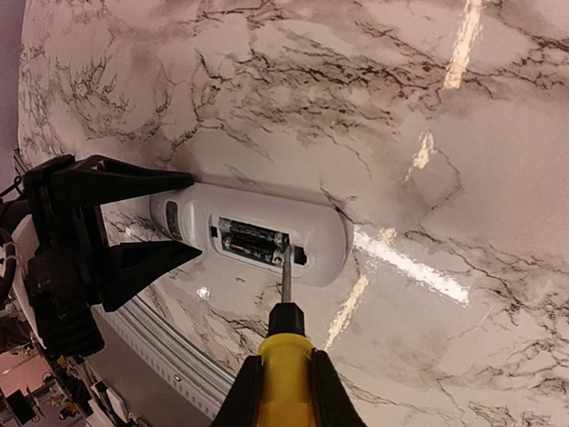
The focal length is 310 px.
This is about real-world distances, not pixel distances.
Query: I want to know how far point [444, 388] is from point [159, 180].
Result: They're about 219 millimeters apart.
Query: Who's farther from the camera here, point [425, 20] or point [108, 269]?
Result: Looks like point [108, 269].
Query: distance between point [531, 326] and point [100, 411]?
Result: Around 1119 millimeters.
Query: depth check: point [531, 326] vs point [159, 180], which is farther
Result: Farther: point [159, 180]
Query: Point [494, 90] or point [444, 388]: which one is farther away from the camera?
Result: That would be point [444, 388].
